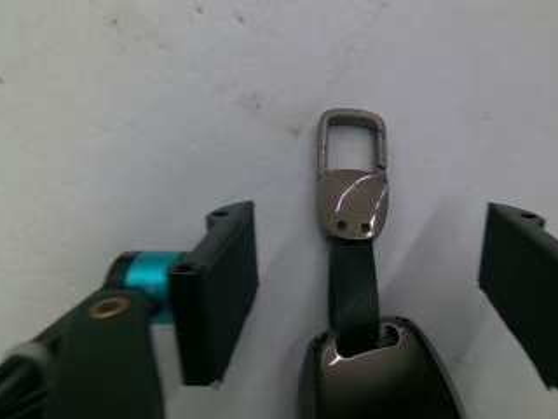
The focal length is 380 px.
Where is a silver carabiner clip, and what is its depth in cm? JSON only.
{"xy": [353, 189], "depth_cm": 11.1}
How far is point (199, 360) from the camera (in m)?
0.068
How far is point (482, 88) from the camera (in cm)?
13.6
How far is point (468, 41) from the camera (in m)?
0.140
